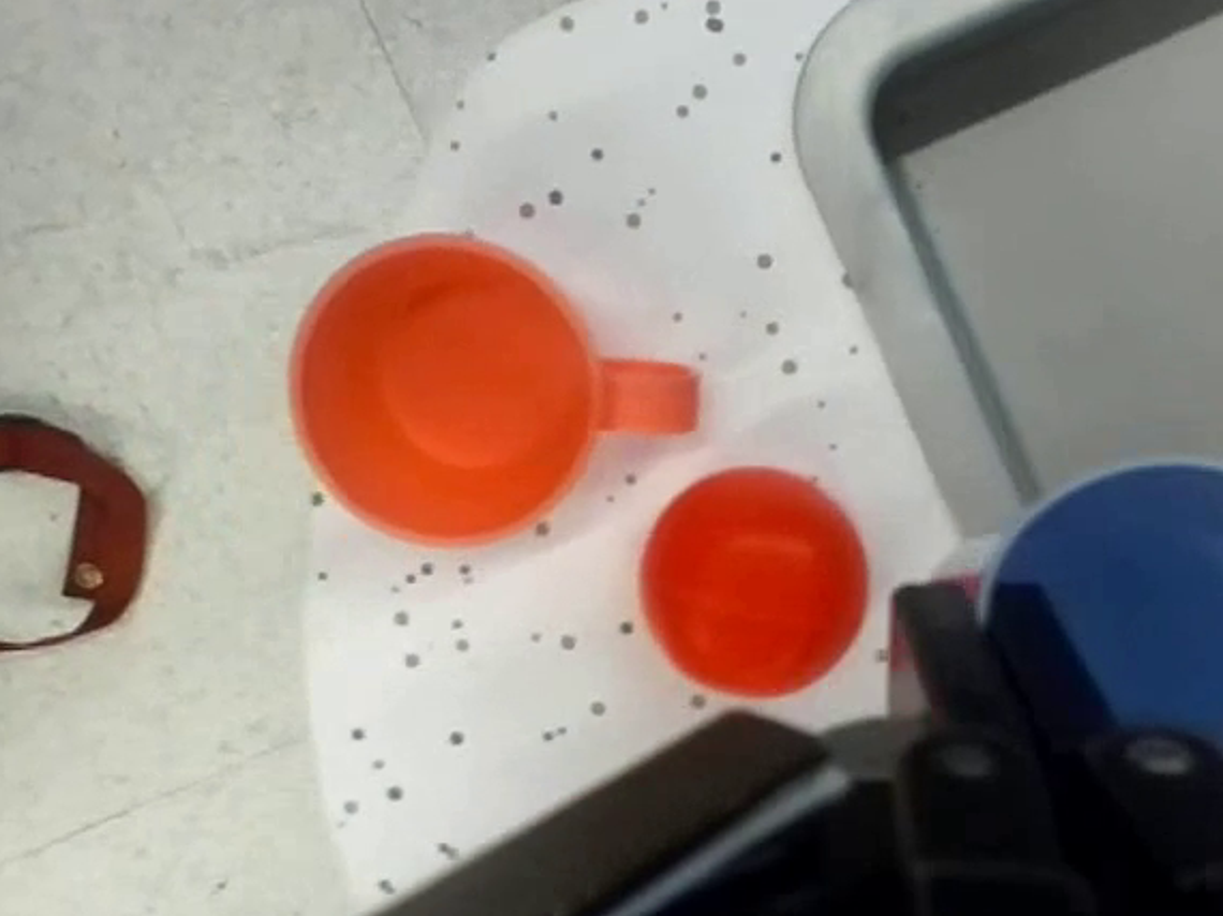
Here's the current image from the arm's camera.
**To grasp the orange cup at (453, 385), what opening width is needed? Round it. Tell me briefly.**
Just about 6 cm.

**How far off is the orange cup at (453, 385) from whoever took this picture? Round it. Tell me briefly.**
Maybe 33 cm.

